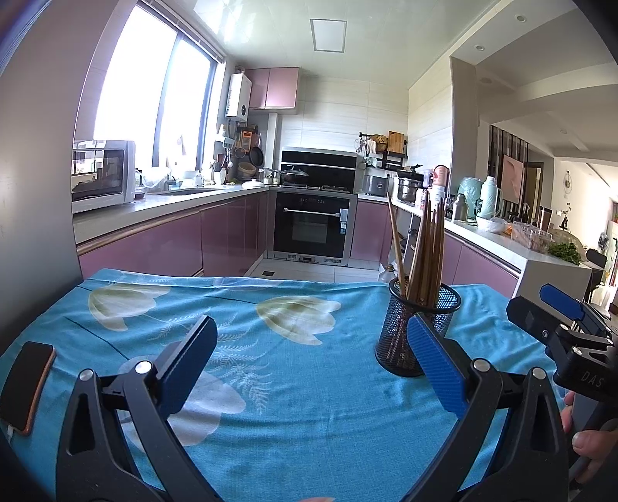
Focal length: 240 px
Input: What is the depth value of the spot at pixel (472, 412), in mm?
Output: That's 43 mm.
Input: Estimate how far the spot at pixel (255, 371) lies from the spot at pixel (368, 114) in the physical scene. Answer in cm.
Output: Looks like 310.1 cm.
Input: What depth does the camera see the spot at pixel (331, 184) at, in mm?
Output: Approximately 2709 mm.
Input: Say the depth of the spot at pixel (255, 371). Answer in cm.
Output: 23.7 cm or so.
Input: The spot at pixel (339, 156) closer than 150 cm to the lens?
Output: No.
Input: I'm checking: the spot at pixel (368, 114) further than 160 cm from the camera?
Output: Yes.
